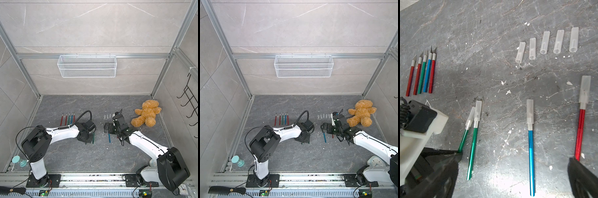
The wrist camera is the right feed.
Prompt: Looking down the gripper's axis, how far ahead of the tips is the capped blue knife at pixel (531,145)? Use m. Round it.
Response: ~0.07 meters

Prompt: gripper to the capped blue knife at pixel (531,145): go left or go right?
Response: Right

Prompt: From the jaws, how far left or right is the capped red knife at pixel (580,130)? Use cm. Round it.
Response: Right: 10 centimeters

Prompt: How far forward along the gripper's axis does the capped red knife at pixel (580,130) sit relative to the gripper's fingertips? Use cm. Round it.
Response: ~7 centimeters

